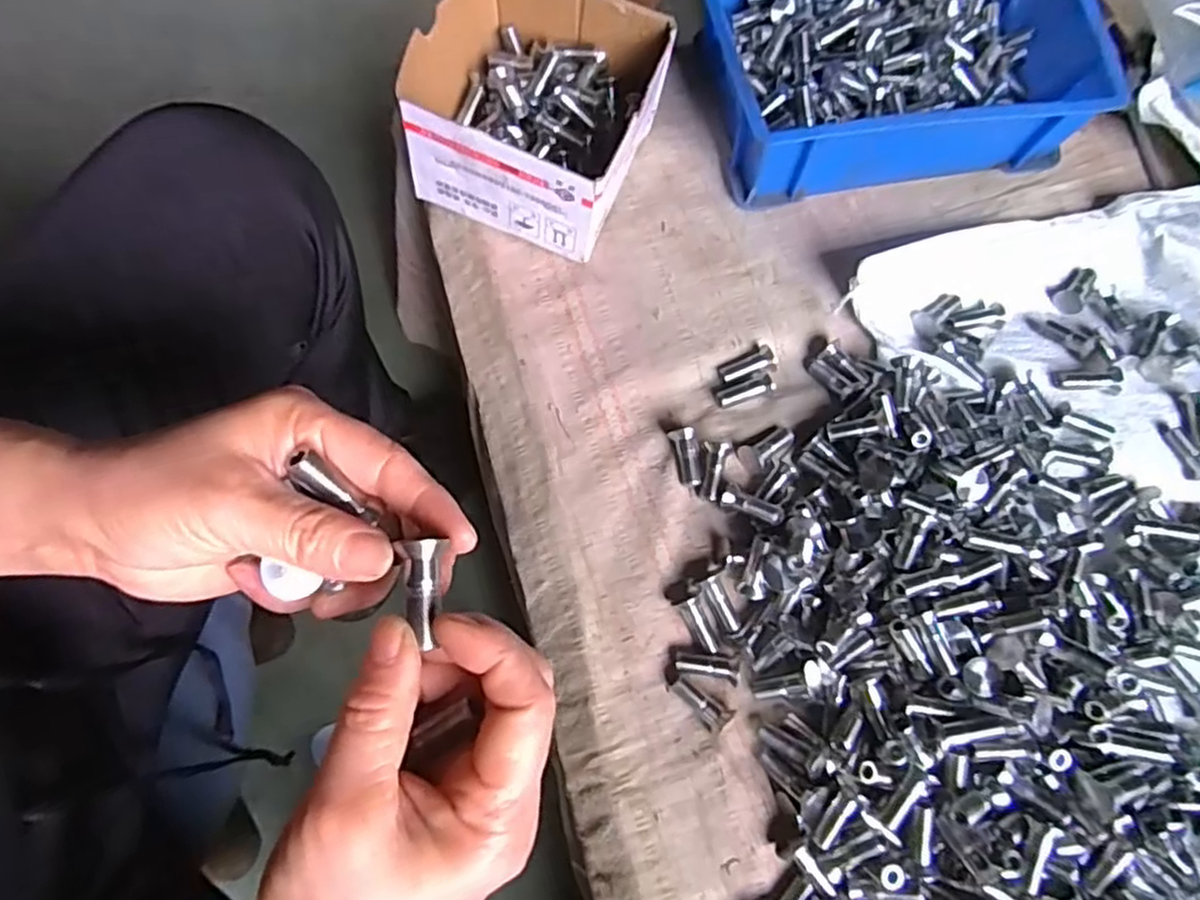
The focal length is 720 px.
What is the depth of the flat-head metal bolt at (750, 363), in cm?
46.8
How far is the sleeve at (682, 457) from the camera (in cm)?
43.8
